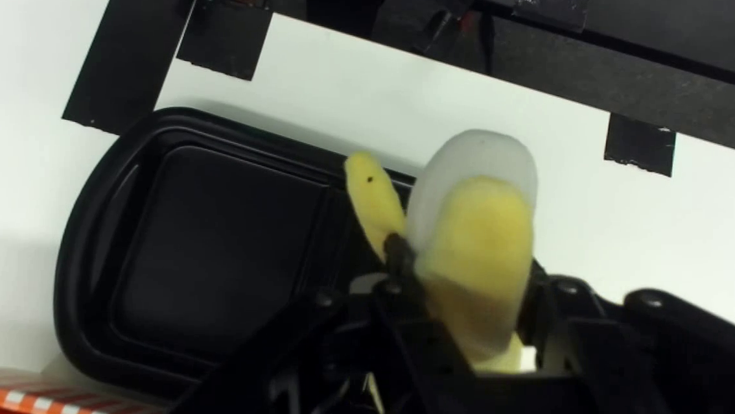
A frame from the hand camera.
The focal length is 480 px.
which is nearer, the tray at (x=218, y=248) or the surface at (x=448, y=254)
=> The surface at (x=448, y=254)
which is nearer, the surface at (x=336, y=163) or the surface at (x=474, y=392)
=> The surface at (x=474, y=392)
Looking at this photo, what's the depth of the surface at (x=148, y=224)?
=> 0.282 metres
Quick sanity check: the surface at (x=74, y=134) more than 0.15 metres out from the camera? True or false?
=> True
